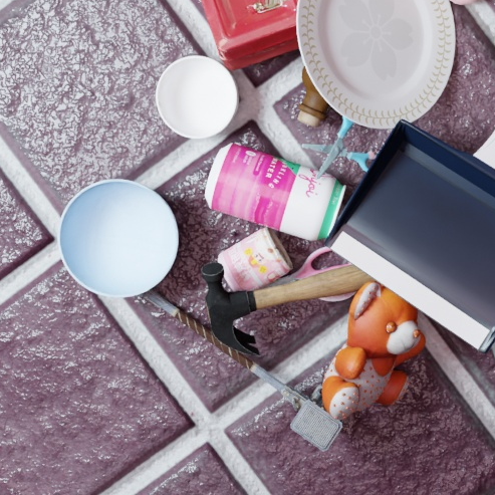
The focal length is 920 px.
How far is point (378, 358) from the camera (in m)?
1.099
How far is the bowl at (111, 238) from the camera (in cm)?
118.2
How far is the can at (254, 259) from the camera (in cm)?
118.3
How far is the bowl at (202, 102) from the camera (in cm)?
118.5
